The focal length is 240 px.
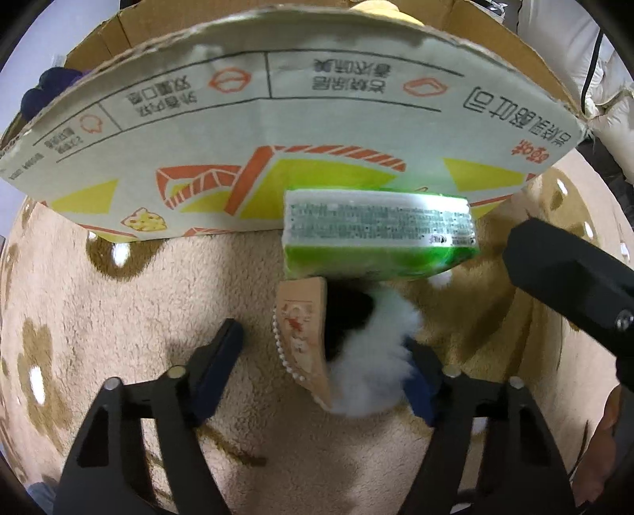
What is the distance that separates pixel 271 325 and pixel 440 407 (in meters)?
0.085

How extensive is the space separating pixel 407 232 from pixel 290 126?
4.6 cm

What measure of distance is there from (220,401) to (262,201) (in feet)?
0.331

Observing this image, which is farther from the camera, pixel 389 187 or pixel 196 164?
pixel 389 187

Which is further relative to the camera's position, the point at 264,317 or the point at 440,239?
the point at 264,317

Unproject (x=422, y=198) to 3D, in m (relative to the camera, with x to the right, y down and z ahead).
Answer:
(0.038, -0.021, 0.077)

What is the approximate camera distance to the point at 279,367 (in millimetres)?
111

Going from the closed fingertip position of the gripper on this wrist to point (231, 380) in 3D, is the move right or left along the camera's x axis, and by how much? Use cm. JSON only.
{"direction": "left", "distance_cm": 4.1}

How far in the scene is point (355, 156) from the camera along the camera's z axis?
0.064 meters

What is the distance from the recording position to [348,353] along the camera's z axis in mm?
78

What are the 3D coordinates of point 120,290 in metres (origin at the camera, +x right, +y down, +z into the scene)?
(-0.121, 0.020, 0.117)

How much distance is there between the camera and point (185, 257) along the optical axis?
0.125 meters

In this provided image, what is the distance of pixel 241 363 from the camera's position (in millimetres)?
111

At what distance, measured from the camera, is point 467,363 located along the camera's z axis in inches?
4.55

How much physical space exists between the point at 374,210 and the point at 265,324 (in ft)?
0.254

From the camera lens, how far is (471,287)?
12.7 cm

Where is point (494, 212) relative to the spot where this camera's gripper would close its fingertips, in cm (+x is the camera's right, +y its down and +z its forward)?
(13.2, -6.8, 1.0)

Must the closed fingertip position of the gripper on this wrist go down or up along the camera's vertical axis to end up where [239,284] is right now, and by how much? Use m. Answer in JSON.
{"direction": "up", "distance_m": 0.022}

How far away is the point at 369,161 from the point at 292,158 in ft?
0.074

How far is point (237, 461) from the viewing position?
9.4 centimetres

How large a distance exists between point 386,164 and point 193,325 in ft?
0.382

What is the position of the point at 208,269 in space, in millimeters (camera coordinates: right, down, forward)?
(-57, 6, 124)

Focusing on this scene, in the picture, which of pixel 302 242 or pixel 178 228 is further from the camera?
pixel 178 228

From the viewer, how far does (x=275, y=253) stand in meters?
0.127

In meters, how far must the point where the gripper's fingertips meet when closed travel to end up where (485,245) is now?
0.123
